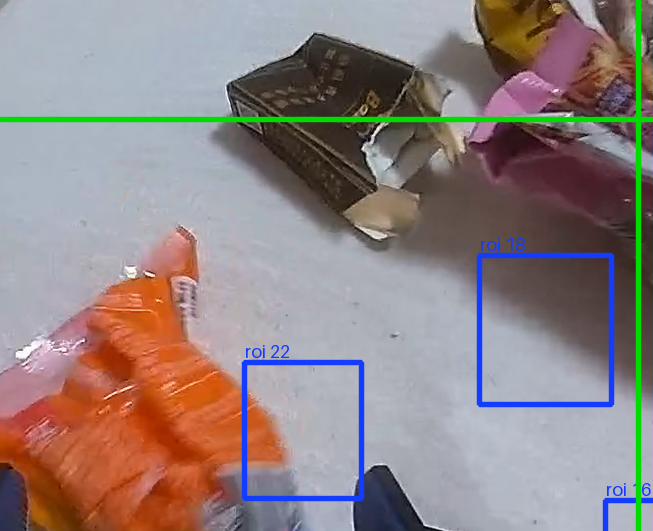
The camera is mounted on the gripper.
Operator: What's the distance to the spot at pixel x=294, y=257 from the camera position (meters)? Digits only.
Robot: 0.201
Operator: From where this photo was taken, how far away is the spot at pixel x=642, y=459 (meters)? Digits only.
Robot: 0.156
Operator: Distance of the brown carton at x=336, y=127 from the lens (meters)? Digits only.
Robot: 0.203
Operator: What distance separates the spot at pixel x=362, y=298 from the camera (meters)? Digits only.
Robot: 0.191
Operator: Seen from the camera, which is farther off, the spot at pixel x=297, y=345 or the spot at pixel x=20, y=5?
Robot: spot at pixel x=20, y=5
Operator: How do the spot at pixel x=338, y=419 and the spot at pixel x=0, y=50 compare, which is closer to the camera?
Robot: spot at pixel x=338, y=419
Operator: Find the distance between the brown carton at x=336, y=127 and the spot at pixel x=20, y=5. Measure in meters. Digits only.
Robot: 0.247
